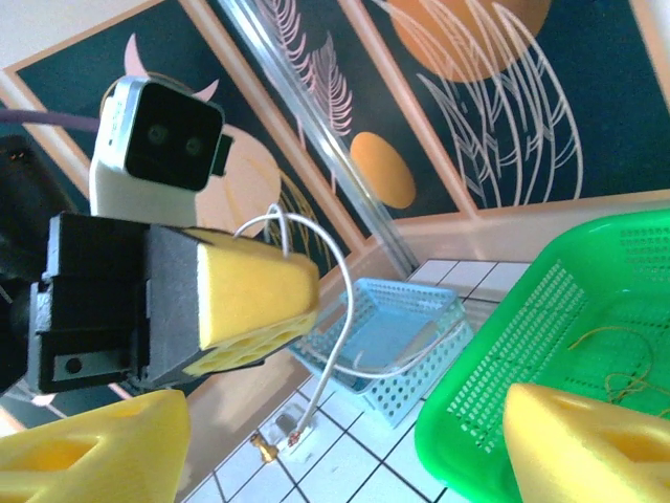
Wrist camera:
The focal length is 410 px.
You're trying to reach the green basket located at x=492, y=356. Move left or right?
right
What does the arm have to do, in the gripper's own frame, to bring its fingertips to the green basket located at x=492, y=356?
Right by 0.168 m, down by 0.225 m and forward by 0.284 m.
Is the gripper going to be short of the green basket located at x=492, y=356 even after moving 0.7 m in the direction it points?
Nope.
